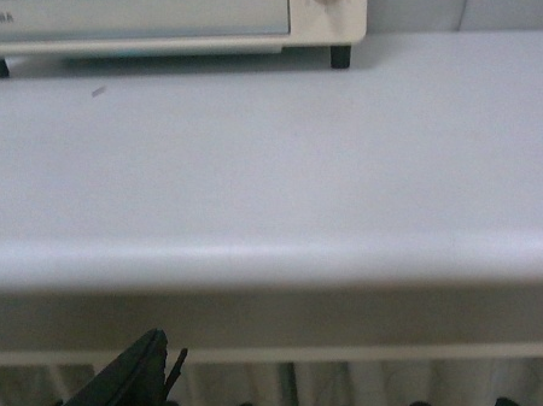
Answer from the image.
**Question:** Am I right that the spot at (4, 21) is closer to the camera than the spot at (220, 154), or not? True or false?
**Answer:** False

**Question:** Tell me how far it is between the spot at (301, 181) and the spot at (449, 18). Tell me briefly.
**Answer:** About 0.377 m apart.

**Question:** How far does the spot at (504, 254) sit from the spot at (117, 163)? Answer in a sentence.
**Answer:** That's roughly 0.255 m.

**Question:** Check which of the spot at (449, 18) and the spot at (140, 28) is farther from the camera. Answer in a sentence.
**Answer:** The farther one is the spot at (449, 18).

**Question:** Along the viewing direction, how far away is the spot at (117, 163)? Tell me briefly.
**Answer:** 0.343 m, roughly.

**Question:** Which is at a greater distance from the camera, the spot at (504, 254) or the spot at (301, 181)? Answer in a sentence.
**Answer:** The spot at (301, 181) lies farther out.

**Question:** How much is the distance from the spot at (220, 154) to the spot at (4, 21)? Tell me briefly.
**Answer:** Roughly 0.290 m in a straight line.

